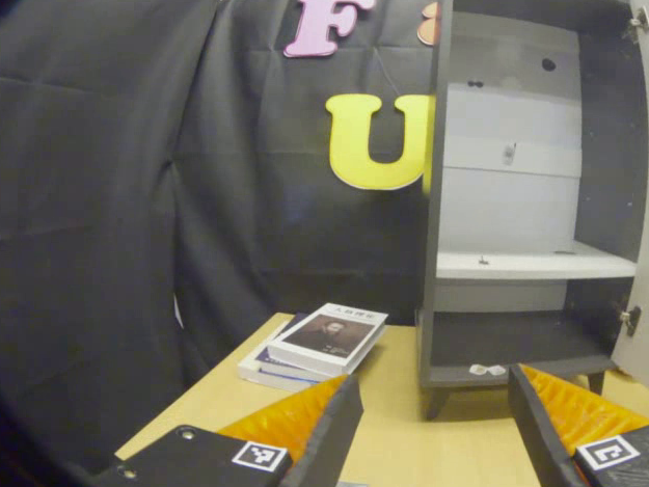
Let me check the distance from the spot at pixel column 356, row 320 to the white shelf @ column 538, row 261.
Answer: approx. 46.8cm
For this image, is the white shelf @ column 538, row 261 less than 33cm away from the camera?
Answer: no
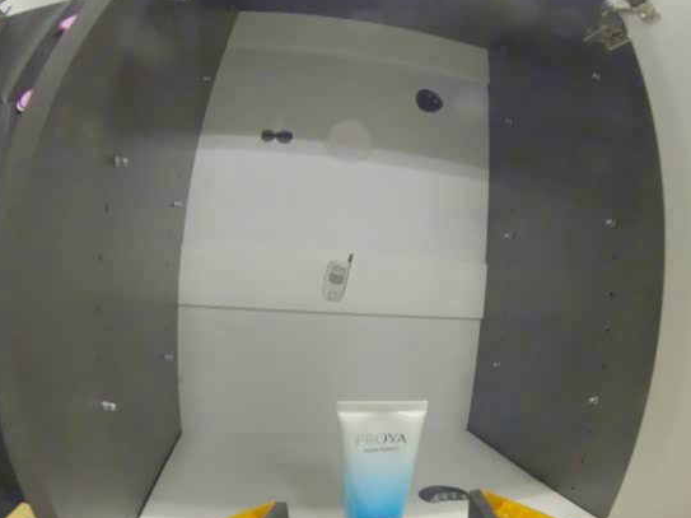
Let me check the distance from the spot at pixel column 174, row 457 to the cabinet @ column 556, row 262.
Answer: approx. 46.4cm
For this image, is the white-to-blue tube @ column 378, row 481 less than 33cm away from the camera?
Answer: yes
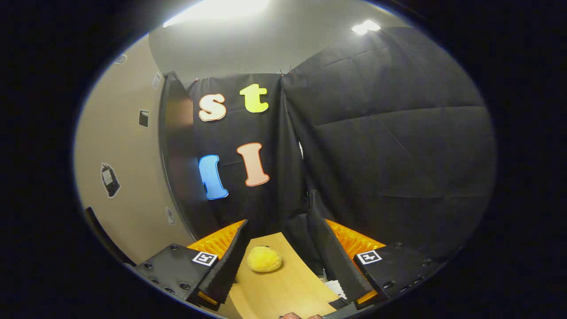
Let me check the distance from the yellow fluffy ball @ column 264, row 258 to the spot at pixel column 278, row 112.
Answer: approx. 103.0cm
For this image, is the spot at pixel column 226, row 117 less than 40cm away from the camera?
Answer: no
